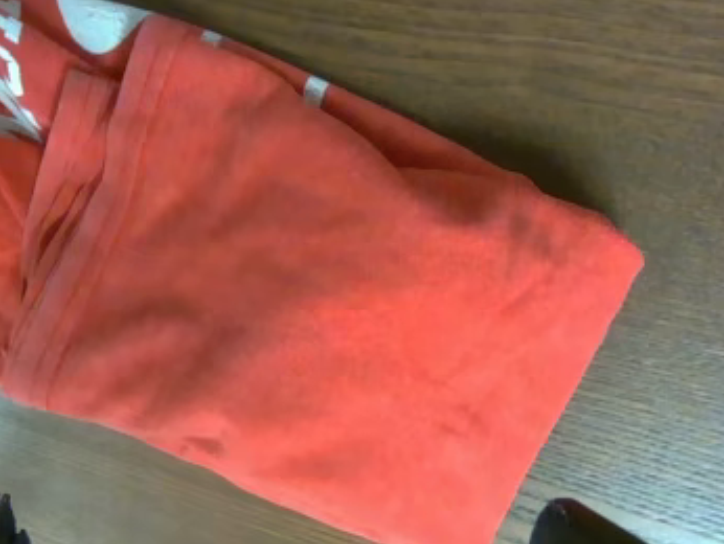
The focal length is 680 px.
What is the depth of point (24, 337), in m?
0.256
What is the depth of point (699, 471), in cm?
23.6
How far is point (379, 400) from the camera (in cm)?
23.1
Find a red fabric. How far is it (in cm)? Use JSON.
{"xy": [231, 270], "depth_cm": 24.1}
